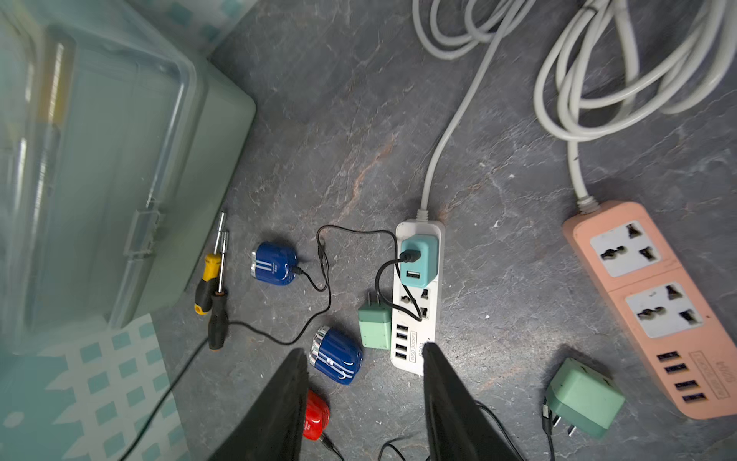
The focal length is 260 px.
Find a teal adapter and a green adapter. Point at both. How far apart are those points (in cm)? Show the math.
Teal adapter: at (418, 272), depth ≈ 23.2 cm
Green adapter: at (584, 397), depth ≈ 22.8 cm
Gap across the image ≈ 17.9 cm
Depth gap = 23.2 - 22.8 = 0.4 cm
Total distance = √(gap across the image² + depth gap²) = √(17.9² + 0.4²) = 17.9 cm
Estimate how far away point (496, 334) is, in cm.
28.0
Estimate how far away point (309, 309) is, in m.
0.39
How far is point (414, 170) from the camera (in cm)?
30.5
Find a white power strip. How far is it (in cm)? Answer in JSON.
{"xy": [413, 333], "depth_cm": 28.8}
